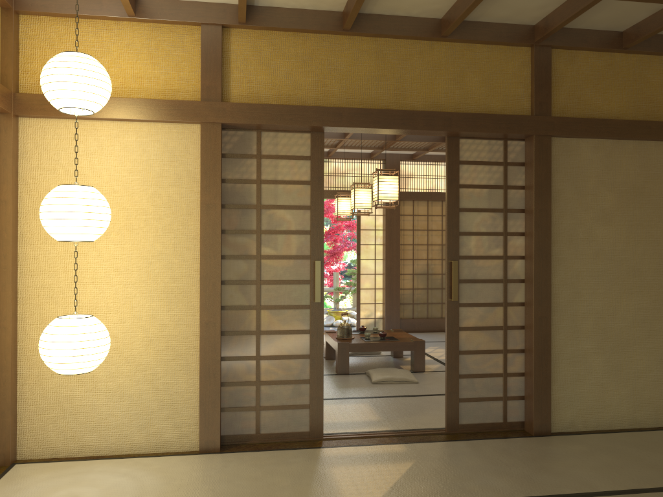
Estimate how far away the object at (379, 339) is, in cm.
662.0
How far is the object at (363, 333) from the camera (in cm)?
717.4
